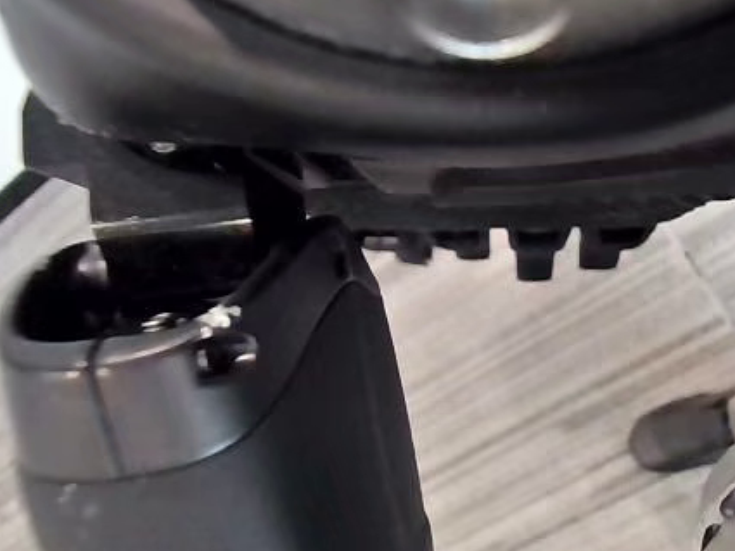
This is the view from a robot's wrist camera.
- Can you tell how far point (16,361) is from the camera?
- About 5.5 cm.
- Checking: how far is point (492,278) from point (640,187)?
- About 57.4 cm.
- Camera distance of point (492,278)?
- About 62.5 cm.
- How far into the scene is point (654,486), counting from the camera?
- About 52.0 cm.
